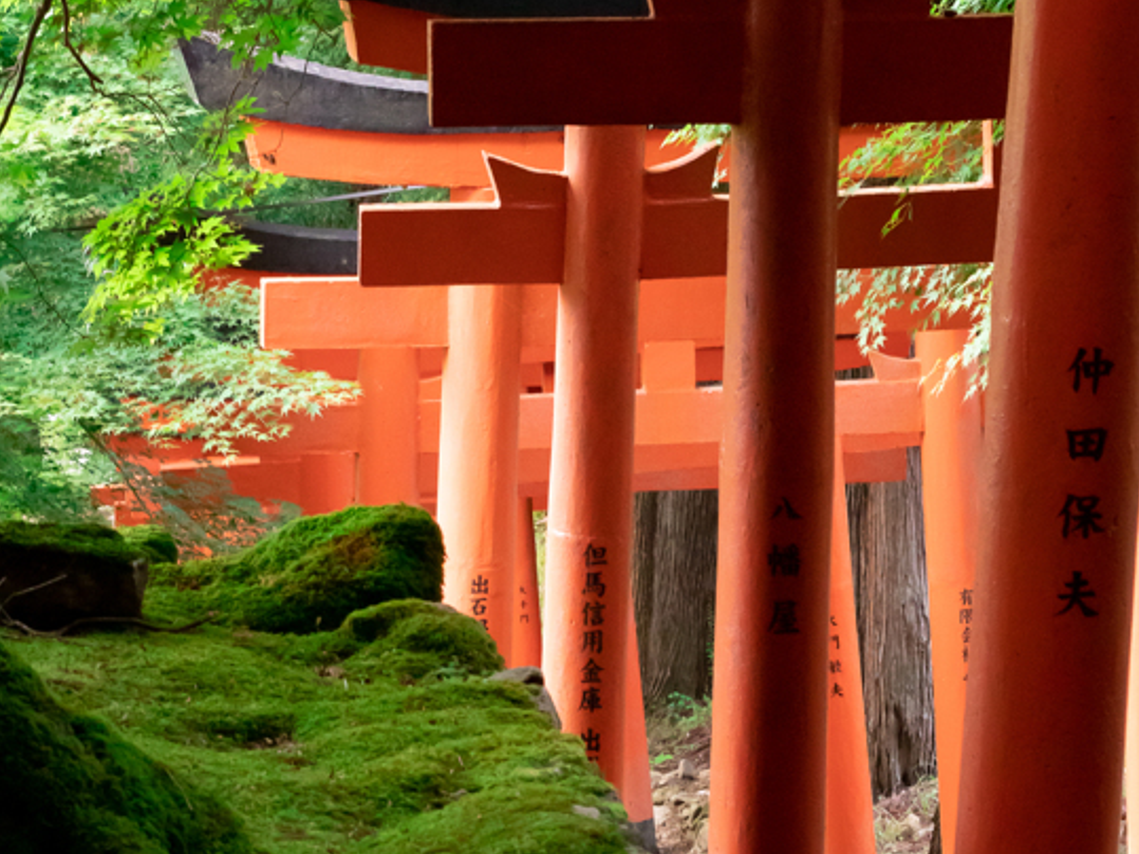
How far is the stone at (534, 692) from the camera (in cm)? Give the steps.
Opposite edges: (491, 674), (560, 728)
True span ≈ 25.0 cm
Span in pixels = √((560 - 491)² + (728 - 674)²) = 88 px
Focal length ≈ 1830 px
Depth = focal length × true span / span in pixels = 1830 × 25.0 / 88 = 519.9 cm
